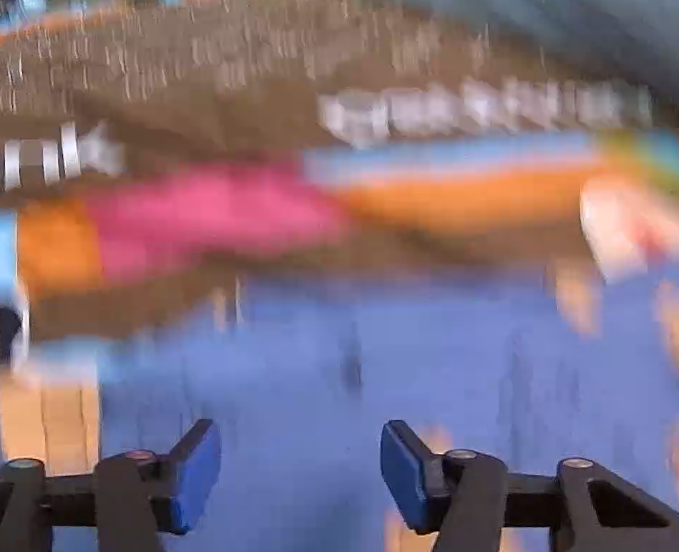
Input: Depth of the spot at pixel <314, 525> from the viewer?
Output: 16.1 centimetres
Input: Tell me the distance between the camera and the spot at pixel <152, 124>.
Output: 42.2 centimetres
Input: Has the spot at pixel <446, 93> got more than 40 centimetres of space between it and the camera? (yes/no)
Output: yes
Input: Please determine whether the spot at pixel <486, 77> is closer to the camera than the spot at pixel <388, 268>. (yes/no)
Output: no
Input: The spot at pixel <344, 109> — depth?
Output: 45.0 centimetres
Input: In this picture, how far from the camera is the spot at pixel <94, 371>?
Output: 21.3 centimetres
Input: Give the 3D distance separating the spot at pixel <486, 77> and the spot at pixel <446, 93>.
Output: 7.6 centimetres
